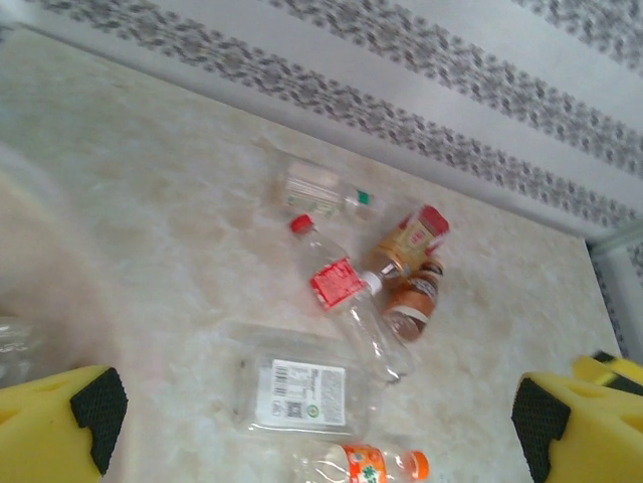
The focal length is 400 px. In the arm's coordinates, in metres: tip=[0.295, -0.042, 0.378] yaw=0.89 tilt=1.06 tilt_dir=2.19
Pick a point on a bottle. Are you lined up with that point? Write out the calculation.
Bottle: pixel (343, 294)
Where the gripper would land if lowered straight down: (154, 458)
Offset right in the picture ≈ 0.177 m
Offset up in the picture ≈ 0.181 m
Picture right, in the arm's axes = (cos(yaw), sin(yaw)) = (cos(0.89), sin(0.89)) = (0.629, 0.777)
Picture up, in the arm's axes = (-sin(yaw), cos(yaw)) = (-0.777, 0.629)
Move = offset right × picture right + offset up × picture up = 0.177 × (0.629, 0.777) + 0.181 × (-0.777, 0.629) = (-0.029, 0.251) m
Target = tip + move = (0.295, -0.042) + (-0.029, 0.251) = (0.266, 0.209) m
Distance to move = √((-0.029)² + 0.251²) = 0.253 m
Lined up (within 0.02 m)? 0.253 ≥ 0.02, so no
